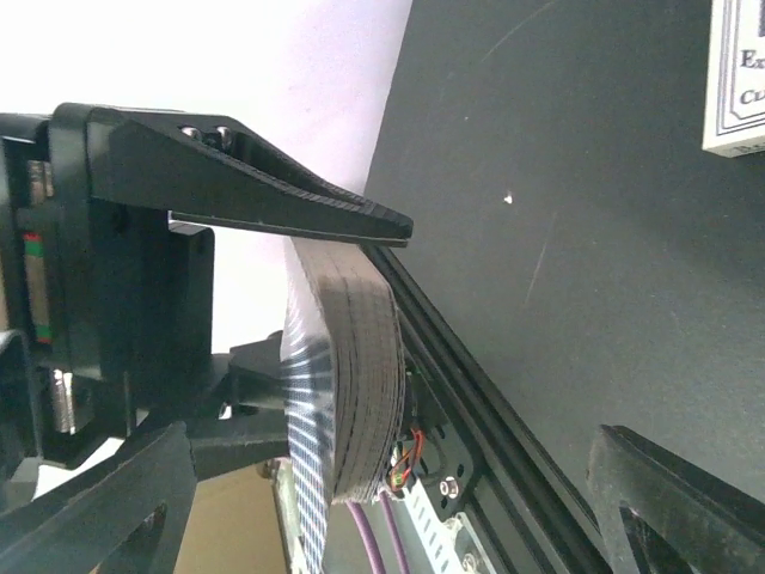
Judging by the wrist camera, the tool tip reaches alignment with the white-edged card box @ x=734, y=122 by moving up.
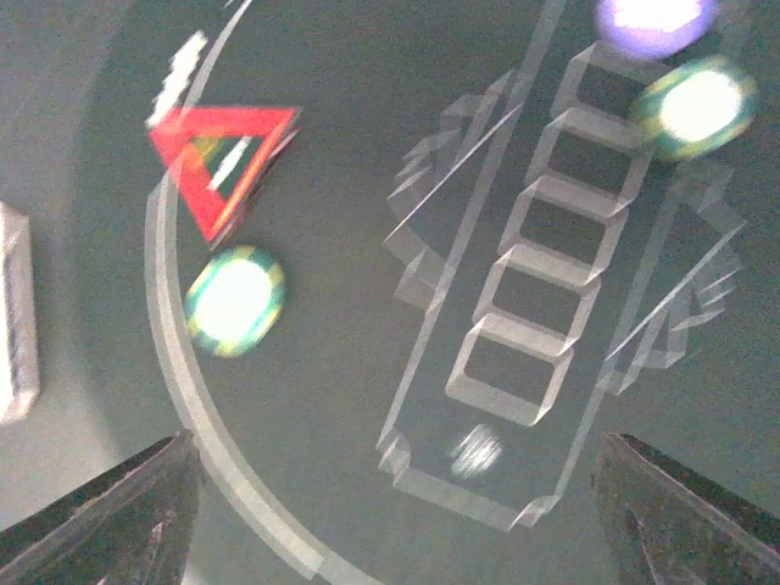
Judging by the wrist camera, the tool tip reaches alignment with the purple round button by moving up.
